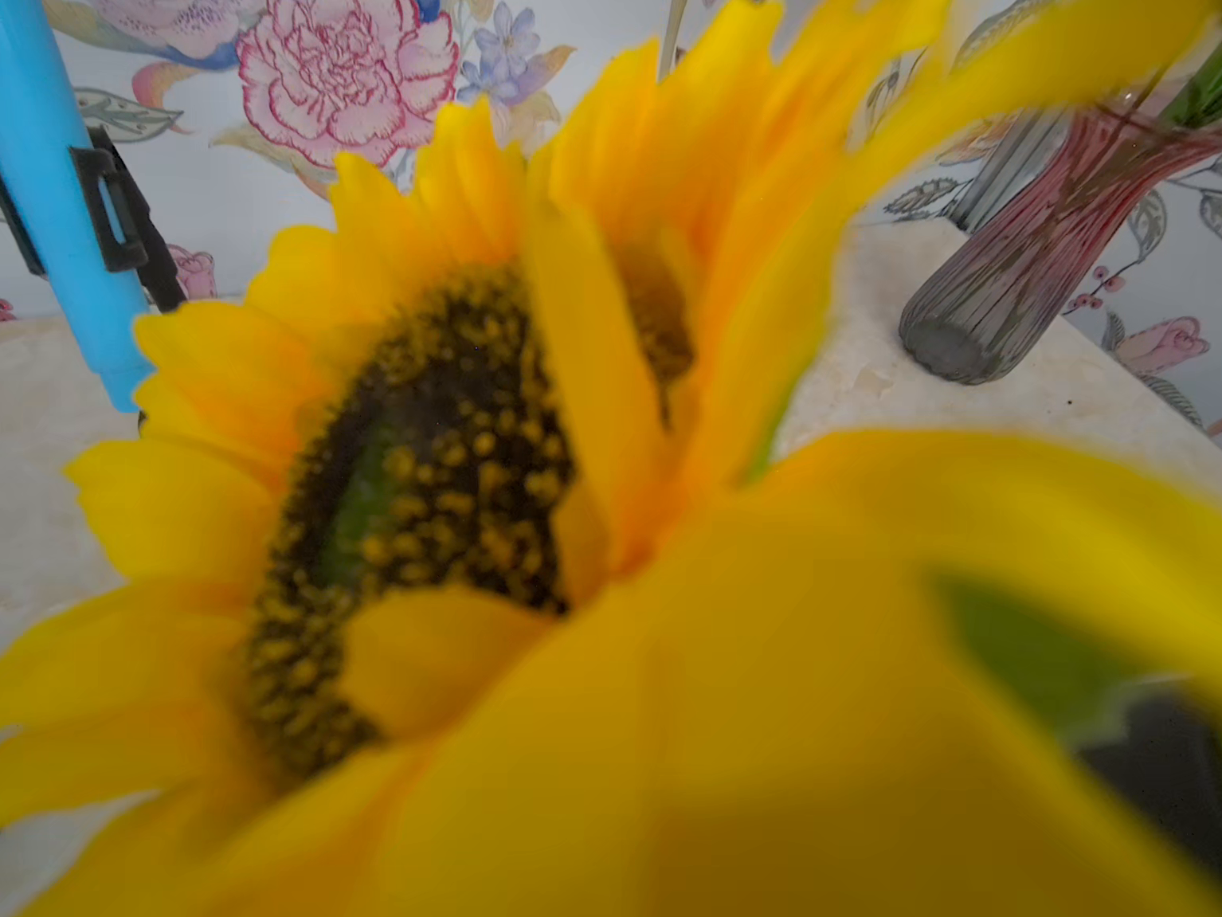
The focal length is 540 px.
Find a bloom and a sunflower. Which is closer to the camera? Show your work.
Bloom: pixel (348, 70), depth ≈ 39.4 cm
Sunflower: pixel (545, 754), depth ≈ 6.0 cm
Comparison: 6.0 < 39.4
Answer: sunflower
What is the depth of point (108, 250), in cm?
23.2
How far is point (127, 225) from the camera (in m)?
0.24
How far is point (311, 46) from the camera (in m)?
0.38
